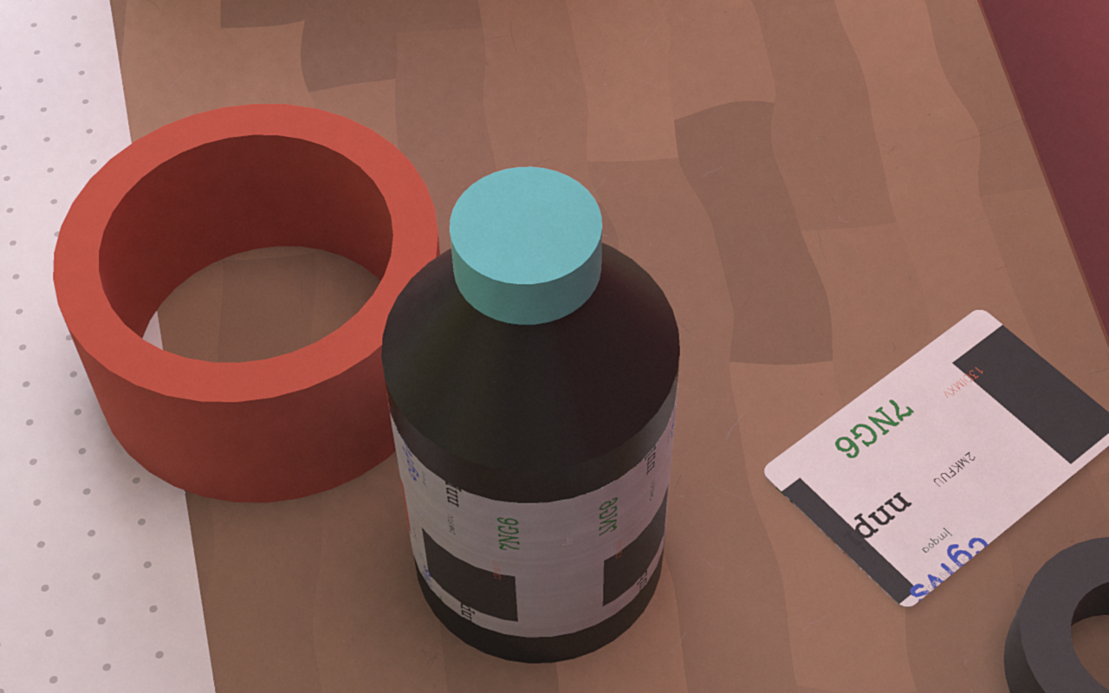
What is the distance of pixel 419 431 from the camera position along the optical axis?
1.156ft

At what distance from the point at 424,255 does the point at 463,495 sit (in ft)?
0.305

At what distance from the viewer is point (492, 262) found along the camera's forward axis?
0.327m

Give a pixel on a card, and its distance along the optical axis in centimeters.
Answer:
(942, 456), 45.4 centimeters

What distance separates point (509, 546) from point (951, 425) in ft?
0.484

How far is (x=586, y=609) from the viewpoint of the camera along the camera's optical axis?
40.2 cm

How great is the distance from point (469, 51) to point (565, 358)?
230mm

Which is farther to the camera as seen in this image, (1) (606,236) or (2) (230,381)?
(1) (606,236)

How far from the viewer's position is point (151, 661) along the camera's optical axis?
42.2 centimetres

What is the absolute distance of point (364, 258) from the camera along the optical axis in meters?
0.490

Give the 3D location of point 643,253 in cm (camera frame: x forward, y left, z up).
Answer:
(49.7, -2.6, 2.7)

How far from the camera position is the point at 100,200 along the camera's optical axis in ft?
1.468

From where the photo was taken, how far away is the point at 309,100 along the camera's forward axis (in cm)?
53.4

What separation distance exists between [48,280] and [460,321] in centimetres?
19.8

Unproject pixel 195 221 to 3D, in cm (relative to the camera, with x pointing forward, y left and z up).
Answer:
(47.9, 10.2, 3.5)

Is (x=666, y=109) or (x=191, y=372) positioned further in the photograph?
(x=666, y=109)

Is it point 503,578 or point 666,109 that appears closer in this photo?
point 503,578

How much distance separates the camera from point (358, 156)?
1.494 feet
